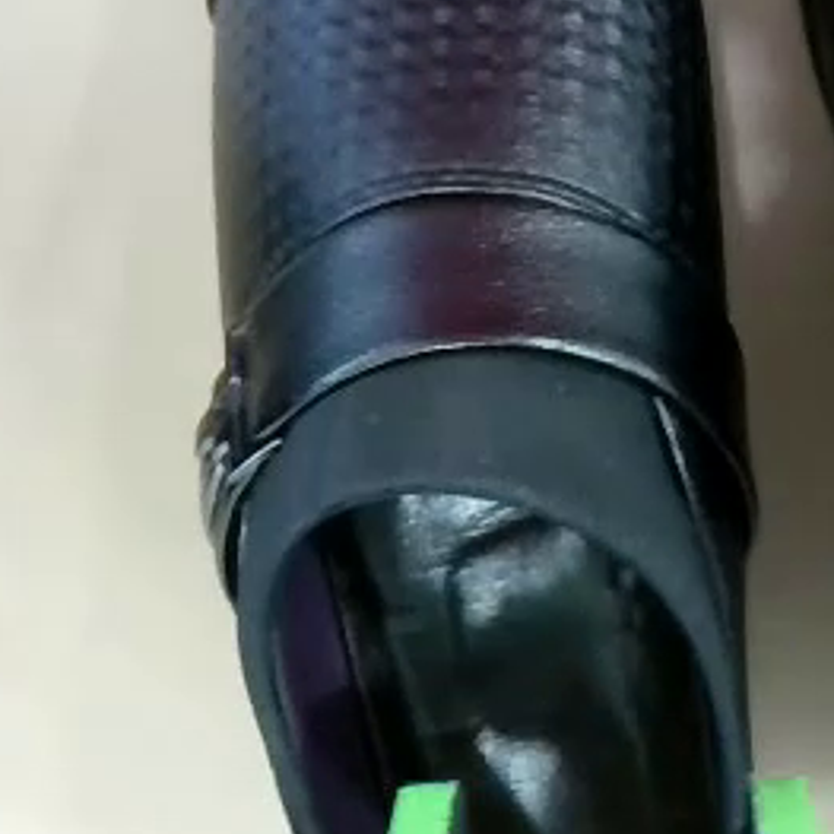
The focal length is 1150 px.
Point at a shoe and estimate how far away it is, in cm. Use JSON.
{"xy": [477, 470], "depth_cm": 12.7}
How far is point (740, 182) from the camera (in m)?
0.21
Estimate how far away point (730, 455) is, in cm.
14.0
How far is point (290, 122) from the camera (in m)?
0.15
